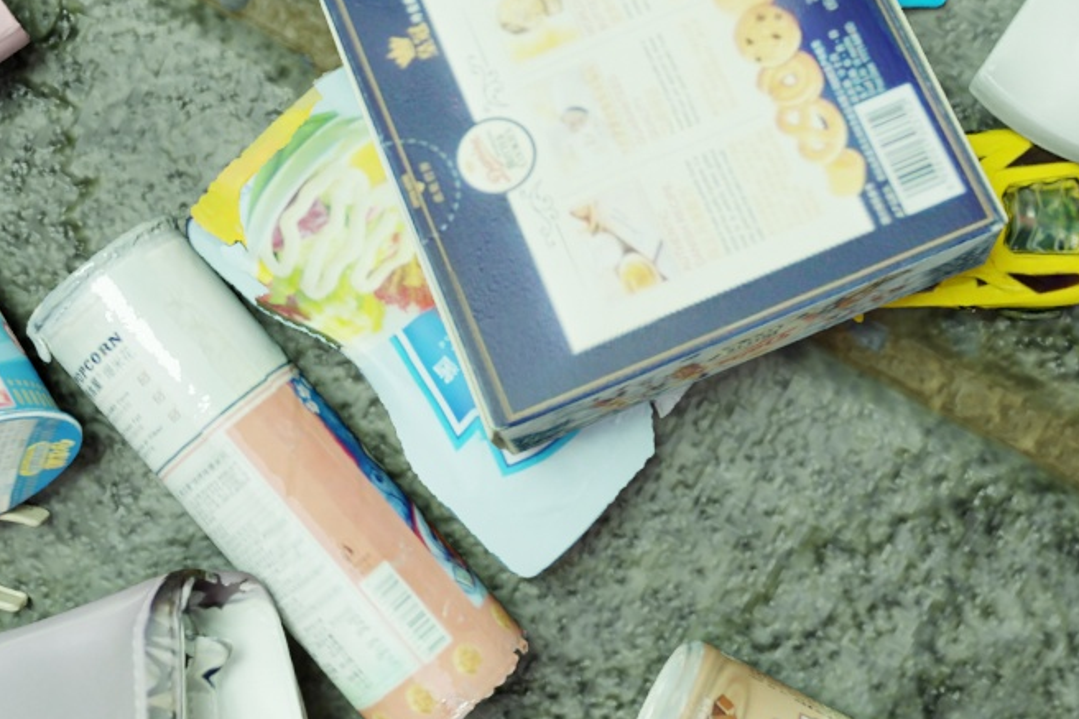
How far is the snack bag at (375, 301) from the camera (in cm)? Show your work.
Endpoints: (254, 139), (604, 512)
Physical size ~ 19.4 cm
Size in pixels = sqrt((604 - 254)**2 + (512 - 139)**2) = 511 px
Focal length ~ 1510 px
Depth = focal length * physical size / size in pixels = 1510 * 19.4 / 511 = 57.3 cm
